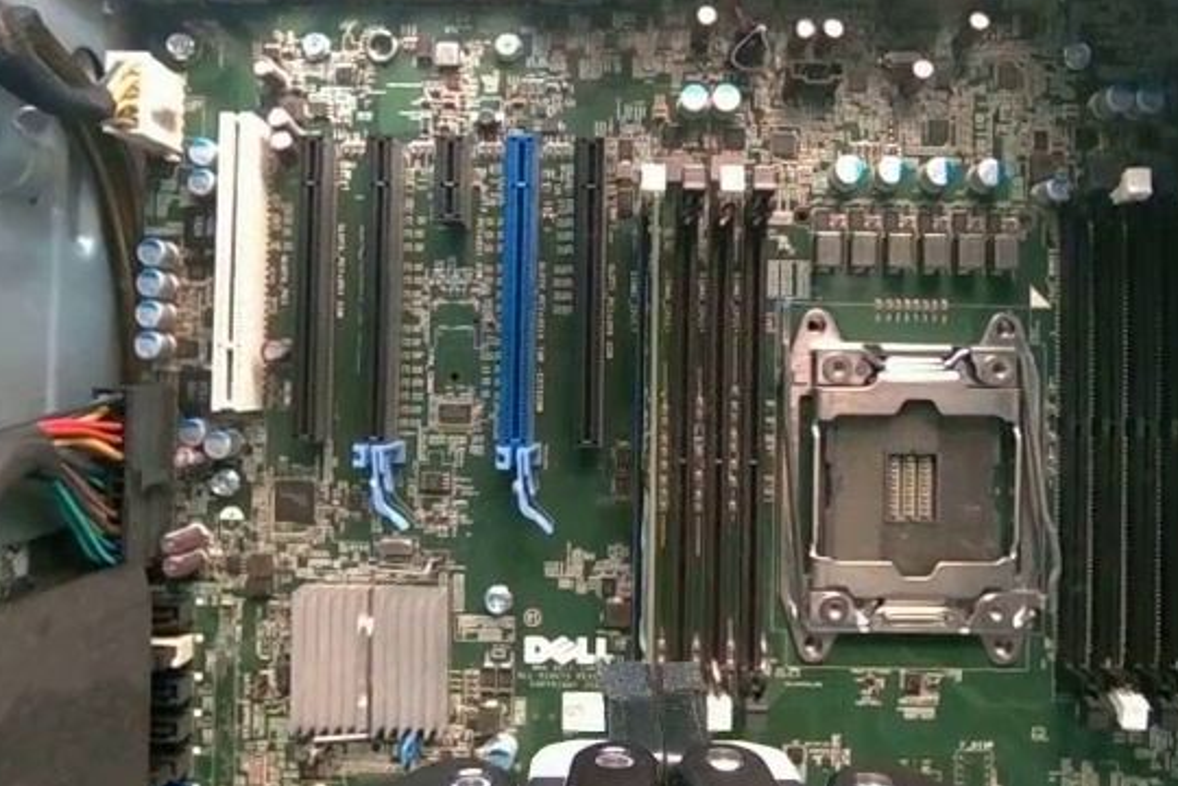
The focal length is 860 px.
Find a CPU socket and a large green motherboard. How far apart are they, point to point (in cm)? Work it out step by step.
CPU socket: at (910, 466), depth ≈ 25.4 cm
Large green motherboard: at (736, 271), depth ≈ 25.6 cm
Offset in the image plane ≈ 7.7 cm
Depth offset = 25.6 − 25.4 = 0.2 cm
Distance = √(offset in the image plane² + depth offset²) = √(7.7² + 0.2²) = 7.7 cm
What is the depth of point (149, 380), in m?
0.260
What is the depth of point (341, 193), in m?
0.261
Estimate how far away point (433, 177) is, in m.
0.260
